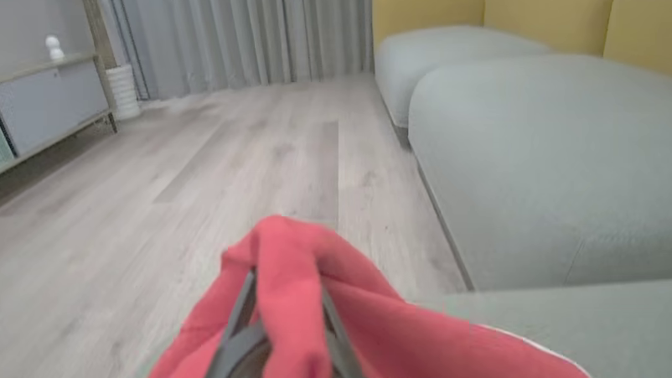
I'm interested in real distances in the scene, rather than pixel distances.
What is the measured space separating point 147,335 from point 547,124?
91.3 centimetres

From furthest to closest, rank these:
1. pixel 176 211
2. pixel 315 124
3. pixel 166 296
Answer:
pixel 315 124 → pixel 176 211 → pixel 166 296

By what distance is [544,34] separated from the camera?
1.79 meters

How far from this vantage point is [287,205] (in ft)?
4.60

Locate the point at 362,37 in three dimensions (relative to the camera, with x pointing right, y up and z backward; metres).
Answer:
(0.192, 1.168, -3.407)

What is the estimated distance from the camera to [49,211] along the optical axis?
152.9 centimetres

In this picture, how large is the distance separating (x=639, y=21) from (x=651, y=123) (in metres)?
0.75

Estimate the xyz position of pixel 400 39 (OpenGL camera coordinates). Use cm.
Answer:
(32.0, 76.0, -227.8)

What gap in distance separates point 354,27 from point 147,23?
64.75 inches

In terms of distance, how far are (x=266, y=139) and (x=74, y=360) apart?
1480mm

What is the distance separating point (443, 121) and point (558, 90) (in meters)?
0.24

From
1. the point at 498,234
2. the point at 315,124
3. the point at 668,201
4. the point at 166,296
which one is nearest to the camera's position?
the point at 668,201

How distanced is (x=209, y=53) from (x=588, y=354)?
11.704 feet

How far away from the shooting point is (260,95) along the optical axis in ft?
10.24

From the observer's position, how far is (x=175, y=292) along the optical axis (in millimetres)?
996

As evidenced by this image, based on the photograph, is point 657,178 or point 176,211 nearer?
point 657,178

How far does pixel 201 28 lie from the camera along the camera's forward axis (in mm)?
3351

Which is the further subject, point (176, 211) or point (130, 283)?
point (176, 211)

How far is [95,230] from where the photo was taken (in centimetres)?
135.5

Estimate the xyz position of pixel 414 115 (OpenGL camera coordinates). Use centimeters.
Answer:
(25.3, 23.8, -143.8)

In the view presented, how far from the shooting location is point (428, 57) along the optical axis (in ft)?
5.52

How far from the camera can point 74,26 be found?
2.73m
